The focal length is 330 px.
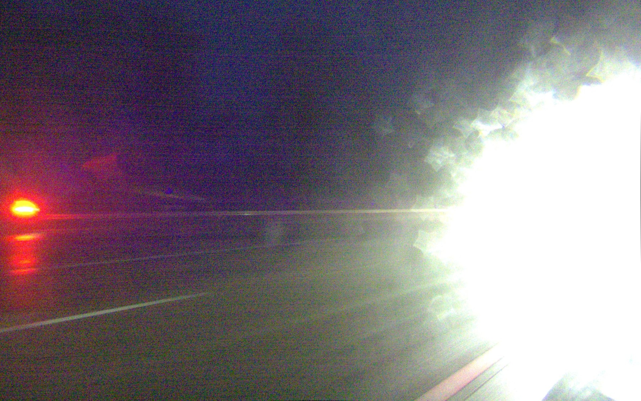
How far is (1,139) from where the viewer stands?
28.8 metres

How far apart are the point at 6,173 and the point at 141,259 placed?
30903 millimetres

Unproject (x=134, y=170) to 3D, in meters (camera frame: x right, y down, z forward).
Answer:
(-17.97, -2.46, 32.80)

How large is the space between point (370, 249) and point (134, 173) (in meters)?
30.6

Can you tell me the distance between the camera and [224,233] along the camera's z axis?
13.5 meters

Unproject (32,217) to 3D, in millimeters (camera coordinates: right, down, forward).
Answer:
(-13023, 918, 15236)

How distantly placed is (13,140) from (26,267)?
3147 centimetres

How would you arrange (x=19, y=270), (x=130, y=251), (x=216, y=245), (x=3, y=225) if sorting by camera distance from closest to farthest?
(x=19, y=270), (x=130, y=251), (x=216, y=245), (x=3, y=225)

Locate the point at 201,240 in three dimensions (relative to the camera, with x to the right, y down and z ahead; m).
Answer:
(-3.79, 1.39, 10.91)

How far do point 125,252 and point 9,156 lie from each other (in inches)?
1229

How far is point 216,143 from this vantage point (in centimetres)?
5817

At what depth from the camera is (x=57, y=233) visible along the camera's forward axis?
37.3 feet

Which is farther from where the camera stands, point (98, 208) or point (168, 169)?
point (168, 169)

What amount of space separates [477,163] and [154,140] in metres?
62.1

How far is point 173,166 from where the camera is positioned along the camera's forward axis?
144ft

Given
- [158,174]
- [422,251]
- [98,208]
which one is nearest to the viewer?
[422,251]

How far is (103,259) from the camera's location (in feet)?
24.8

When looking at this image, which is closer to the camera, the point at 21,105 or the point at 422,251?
the point at 422,251

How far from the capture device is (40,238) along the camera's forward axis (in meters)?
11.1

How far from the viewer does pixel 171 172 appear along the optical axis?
43.2m

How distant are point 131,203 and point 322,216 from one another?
52.0 ft

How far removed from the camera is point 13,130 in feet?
95.7

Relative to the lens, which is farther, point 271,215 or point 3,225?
point 271,215
